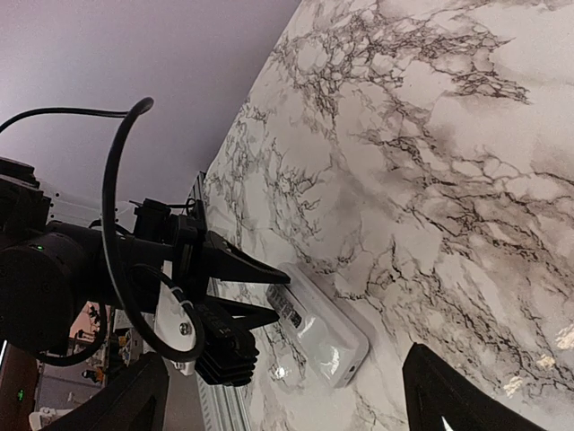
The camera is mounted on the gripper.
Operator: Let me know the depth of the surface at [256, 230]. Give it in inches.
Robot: 15.7 in
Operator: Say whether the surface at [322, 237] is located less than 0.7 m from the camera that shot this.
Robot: Yes
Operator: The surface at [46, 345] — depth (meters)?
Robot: 0.116 m
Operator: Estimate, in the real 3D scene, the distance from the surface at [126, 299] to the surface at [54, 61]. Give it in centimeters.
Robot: 70.8 cm
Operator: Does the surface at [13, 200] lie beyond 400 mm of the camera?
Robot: No
